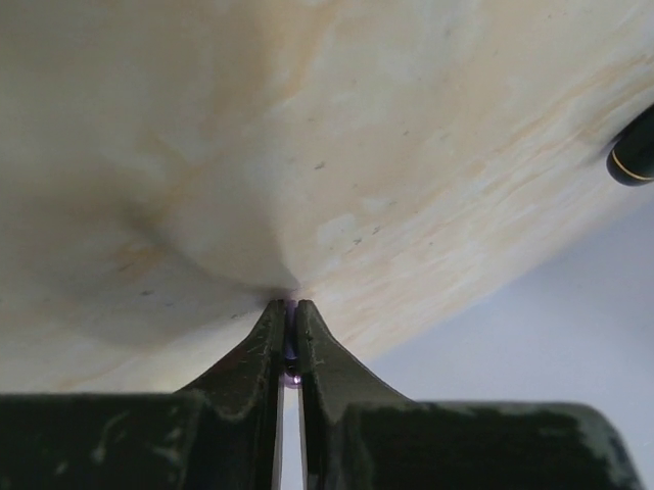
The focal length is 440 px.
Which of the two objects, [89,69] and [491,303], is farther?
[491,303]

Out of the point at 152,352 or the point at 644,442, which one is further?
the point at 644,442

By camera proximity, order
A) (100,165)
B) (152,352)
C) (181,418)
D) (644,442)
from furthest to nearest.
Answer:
(644,442) > (152,352) > (100,165) > (181,418)

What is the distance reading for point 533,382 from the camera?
557 mm

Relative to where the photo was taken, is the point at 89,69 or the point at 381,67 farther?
the point at 381,67

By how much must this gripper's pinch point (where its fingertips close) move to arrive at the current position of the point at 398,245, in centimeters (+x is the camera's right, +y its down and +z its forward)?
(3.9, -2.1, 2.2)

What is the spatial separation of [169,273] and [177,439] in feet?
0.227

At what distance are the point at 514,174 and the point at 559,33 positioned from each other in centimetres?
7.9

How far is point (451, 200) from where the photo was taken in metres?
0.156

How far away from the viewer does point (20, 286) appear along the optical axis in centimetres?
7.3

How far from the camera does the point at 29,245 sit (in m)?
0.065

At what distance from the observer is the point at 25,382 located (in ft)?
0.344

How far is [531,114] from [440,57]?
0.192ft

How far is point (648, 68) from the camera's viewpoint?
14.0 cm

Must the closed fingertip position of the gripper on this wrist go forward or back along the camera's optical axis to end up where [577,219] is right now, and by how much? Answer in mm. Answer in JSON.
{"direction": "forward", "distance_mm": 238}

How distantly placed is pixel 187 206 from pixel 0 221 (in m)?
0.029

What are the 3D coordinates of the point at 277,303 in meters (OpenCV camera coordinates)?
(-0.015, 0.018, 0.134)

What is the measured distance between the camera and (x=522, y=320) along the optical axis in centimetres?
58.0

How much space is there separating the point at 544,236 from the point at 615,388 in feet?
1.002

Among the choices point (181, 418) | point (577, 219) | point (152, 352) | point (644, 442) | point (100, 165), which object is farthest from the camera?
point (644, 442)

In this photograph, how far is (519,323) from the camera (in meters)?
0.580

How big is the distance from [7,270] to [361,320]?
21.6 cm

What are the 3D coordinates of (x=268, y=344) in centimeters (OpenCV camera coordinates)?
(-1.3, 2.2, 9.9)

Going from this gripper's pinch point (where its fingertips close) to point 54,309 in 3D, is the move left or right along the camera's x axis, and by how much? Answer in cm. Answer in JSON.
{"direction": "left", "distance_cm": 4.2}

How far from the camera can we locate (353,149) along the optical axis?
9.1 centimetres

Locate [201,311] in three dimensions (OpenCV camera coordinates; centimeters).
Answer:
(-3.6, 1.9, 12.5)

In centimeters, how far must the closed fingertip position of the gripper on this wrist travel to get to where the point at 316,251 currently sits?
2.8
